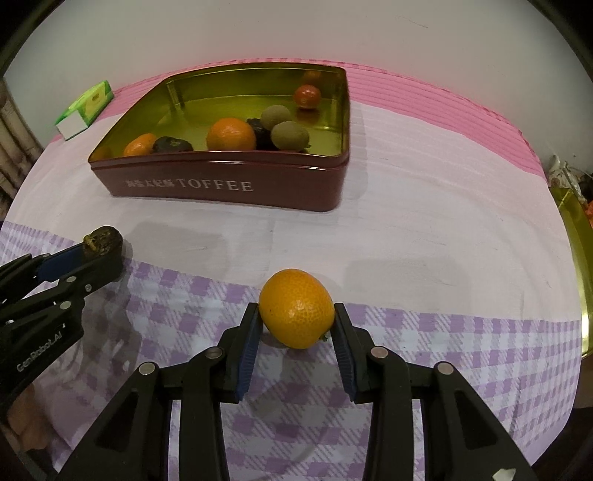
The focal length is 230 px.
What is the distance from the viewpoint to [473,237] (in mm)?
156

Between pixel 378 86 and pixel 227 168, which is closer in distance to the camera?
pixel 227 168

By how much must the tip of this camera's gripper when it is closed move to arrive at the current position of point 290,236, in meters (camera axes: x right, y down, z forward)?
(-0.004, -0.046, 0.026)

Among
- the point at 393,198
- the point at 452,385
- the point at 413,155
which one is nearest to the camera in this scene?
the point at 452,385

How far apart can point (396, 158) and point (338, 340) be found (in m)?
0.18

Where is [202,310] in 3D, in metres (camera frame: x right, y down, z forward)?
(-0.059, 0.038, 0.134)

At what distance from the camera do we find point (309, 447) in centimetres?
9.7

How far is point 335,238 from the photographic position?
0.508 feet

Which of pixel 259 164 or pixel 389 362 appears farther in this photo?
pixel 259 164

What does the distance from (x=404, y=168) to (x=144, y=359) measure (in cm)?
26.3

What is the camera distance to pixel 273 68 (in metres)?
0.20

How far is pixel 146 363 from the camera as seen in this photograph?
0.06 meters

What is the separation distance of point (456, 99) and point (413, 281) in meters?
0.38

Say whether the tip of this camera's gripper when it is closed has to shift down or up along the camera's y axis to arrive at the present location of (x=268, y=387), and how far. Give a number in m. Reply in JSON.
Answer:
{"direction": "down", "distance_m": 0.041}

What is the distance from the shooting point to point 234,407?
10.8 cm

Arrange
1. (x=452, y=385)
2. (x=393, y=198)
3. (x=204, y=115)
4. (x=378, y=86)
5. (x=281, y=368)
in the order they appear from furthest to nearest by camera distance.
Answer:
(x=378, y=86) > (x=204, y=115) > (x=393, y=198) > (x=281, y=368) > (x=452, y=385)

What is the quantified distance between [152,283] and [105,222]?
0.323 feet

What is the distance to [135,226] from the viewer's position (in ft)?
0.53

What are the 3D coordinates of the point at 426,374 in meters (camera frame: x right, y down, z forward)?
(0.049, 0.046, 0.066)

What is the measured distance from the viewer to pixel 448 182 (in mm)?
183

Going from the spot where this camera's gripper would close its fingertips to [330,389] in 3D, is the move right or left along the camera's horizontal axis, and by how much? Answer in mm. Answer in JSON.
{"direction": "right", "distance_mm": 19}

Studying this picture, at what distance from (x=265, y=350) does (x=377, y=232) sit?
11.0 centimetres

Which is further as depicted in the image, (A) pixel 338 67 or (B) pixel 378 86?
(B) pixel 378 86

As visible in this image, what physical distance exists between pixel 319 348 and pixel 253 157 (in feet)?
0.39

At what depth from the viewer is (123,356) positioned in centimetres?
11.7

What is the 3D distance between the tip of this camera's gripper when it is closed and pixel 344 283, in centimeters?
3.6

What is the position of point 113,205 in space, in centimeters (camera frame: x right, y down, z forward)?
(-18.1, -4.5, 17.2)
